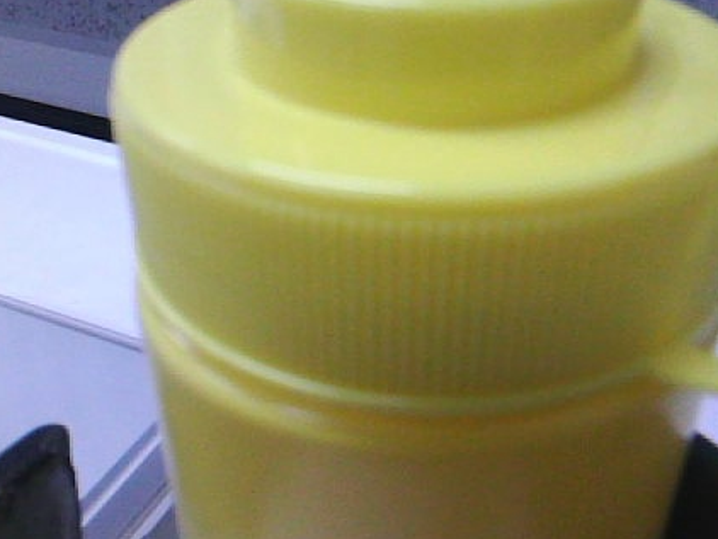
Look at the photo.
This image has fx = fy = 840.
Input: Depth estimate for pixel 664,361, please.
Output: 8.0 cm
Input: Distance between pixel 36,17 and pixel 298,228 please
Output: 41.6 cm
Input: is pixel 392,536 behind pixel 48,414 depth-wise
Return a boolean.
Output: false
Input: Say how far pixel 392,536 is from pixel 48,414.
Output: 17.7 cm
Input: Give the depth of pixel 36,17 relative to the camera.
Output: 42.1 cm
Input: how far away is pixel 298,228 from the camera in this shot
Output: 5.6 cm
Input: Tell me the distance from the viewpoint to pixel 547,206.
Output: 5.6 cm
